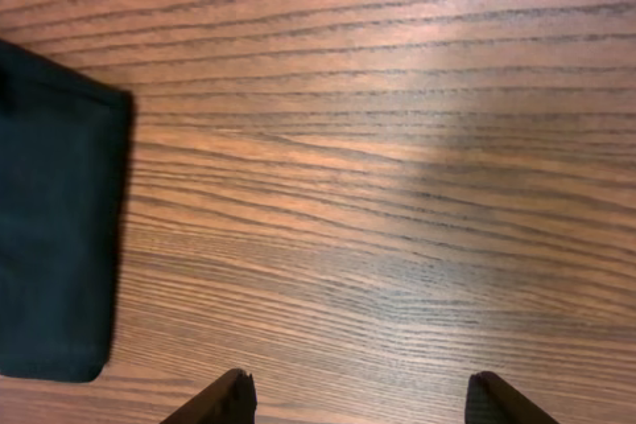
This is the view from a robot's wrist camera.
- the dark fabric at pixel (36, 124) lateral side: Left
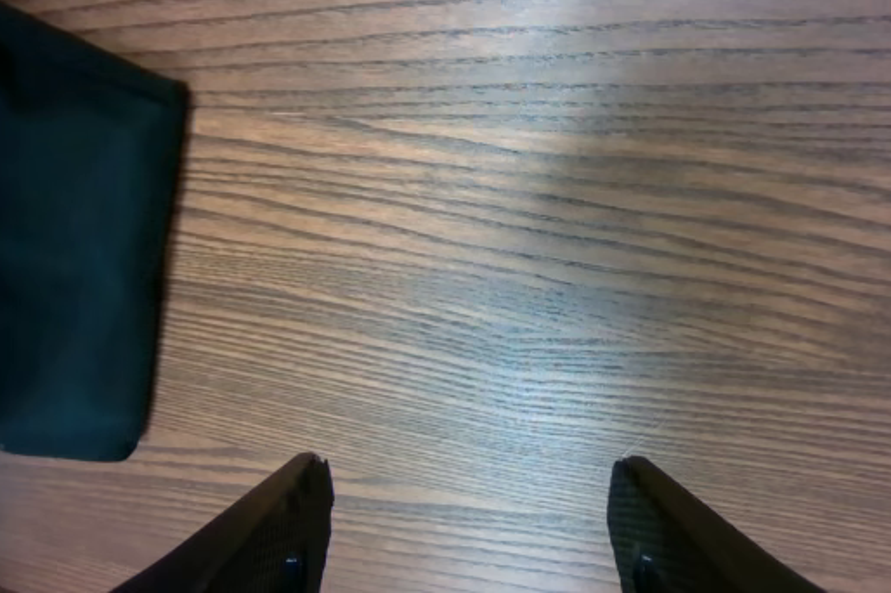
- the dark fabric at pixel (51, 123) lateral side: Left
